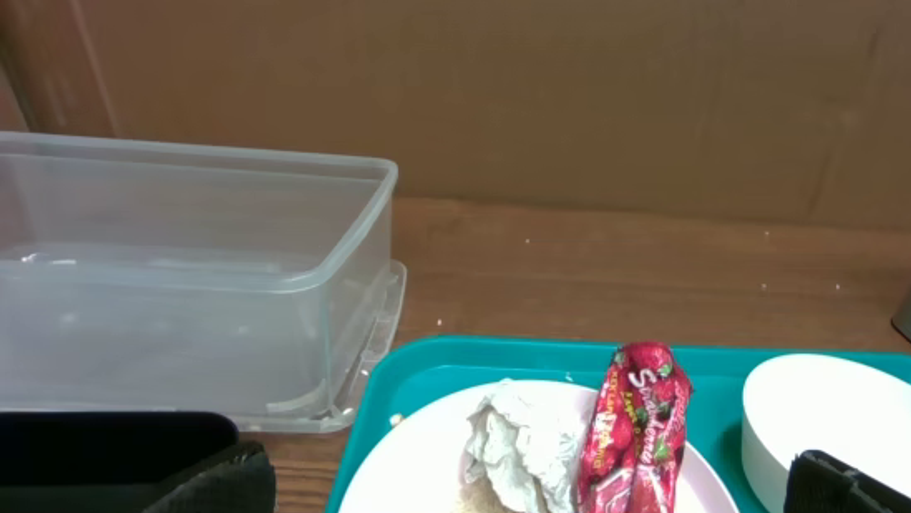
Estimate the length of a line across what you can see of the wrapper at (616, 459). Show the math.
Real size ~ 4.5 cm
Opposite edges: (583, 456), (680, 465)
Size in pixels = sqrt((680 - 583)**2 + (465 - 456)**2) = 97 px
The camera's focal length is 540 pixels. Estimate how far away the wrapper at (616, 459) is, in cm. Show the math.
Distance from the camera = focal length * real size / size in pixels = 540 * 4.5 / 97 = 25.1 cm
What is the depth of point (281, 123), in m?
0.576
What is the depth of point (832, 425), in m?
0.320
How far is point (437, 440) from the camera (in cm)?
29.6
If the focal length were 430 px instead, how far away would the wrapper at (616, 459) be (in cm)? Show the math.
Distance from the camera = focal length * real size / size in pixels = 430 * 4.5 / 97 = 19.9 cm
